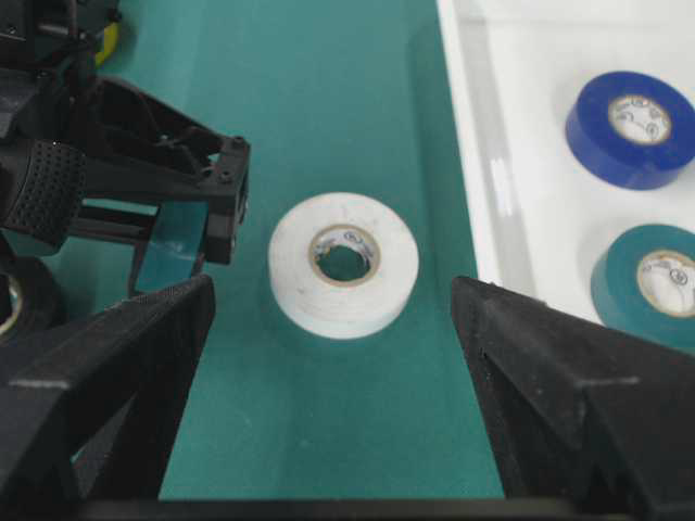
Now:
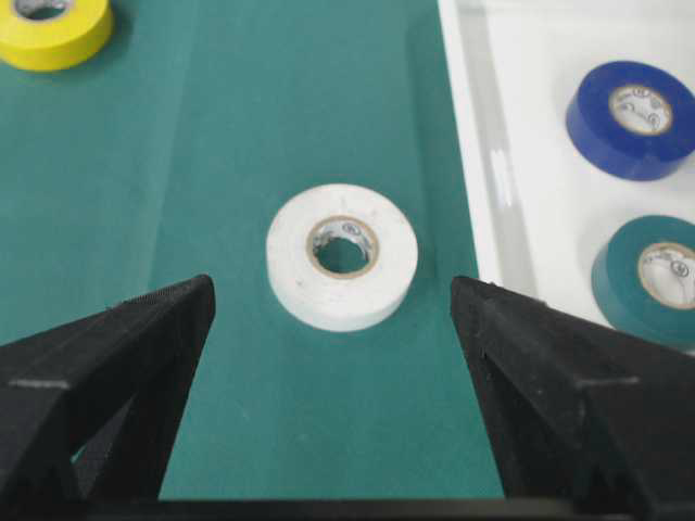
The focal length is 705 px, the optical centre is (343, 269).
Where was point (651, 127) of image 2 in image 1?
[649, 136]
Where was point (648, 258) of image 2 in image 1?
[648, 267]
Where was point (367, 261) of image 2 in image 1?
[368, 269]
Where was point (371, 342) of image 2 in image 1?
[372, 349]
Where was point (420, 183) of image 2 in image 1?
[421, 192]
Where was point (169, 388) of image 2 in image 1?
on the gripper
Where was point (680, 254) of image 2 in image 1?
[679, 262]
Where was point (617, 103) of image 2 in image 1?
[616, 113]
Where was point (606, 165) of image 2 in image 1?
[605, 174]
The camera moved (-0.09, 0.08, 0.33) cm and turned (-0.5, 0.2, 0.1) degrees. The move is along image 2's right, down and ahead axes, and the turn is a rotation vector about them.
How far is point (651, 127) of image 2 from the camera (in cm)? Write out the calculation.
In image 1: (649, 136)
Lens distortion: small
Without the rotation = (649, 136) rotated by (0.5, -0.2, -0.1) degrees = (646, 129)
Parallax in x = 646 − 651 = -5 px, too small to triangulate
Depth by eye ≈ 39.5 cm
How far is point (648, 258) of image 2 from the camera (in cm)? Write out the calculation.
In image 1: (648, 267)
Lens distortion: small
Without the rotation = (648, 267) rotated by (0.5, -0.2, -0.1) degrees = (645, 260)
Parallax in x = 645 − 648 = -3 px, too small to triangulate
Depth by eye ≈ 35.5 cm
